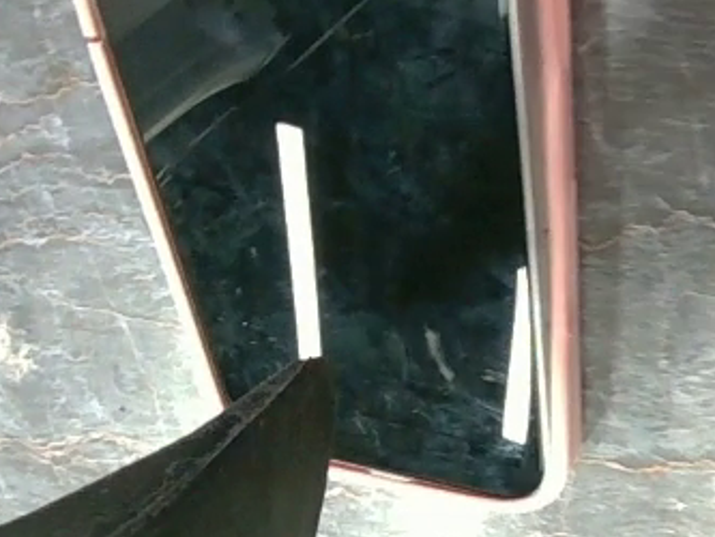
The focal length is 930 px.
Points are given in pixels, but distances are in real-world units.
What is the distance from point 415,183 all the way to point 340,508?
95mm

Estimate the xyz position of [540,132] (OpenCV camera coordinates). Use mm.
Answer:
(27, -20, 136)

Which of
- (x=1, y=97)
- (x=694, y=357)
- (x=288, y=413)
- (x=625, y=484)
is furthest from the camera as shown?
(x=1, y=97)

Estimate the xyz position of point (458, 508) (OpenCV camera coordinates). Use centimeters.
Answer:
(2.2, 5.1, 19.7)

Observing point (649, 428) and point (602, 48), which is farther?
point (649, 428)

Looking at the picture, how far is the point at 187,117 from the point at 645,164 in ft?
0.25

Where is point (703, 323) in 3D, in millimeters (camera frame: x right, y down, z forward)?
(58, 9, 148)

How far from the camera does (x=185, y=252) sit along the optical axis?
180mm

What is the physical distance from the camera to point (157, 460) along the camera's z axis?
10.8cm

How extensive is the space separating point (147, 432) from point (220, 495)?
135 millimetres

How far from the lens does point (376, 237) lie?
158 mm

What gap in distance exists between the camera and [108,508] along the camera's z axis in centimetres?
9.5

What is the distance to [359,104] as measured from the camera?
0.15 metres

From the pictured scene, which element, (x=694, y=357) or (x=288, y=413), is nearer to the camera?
(x=288, y=413)

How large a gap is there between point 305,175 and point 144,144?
0.102 ft

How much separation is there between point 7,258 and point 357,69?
0.11 metres

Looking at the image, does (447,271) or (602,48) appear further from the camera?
(447,271)

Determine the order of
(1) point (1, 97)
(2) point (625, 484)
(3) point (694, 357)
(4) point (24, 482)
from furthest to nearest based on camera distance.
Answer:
(4) point (24, 482)
(1) point (1, 97)
(2) point (625, 484)
(3) point (694, 357)

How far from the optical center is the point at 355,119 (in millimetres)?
148

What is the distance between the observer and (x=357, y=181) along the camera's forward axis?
0.505ft

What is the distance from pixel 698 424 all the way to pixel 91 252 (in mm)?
129

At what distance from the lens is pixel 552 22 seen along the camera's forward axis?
0.428ft

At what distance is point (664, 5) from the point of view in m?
0.13
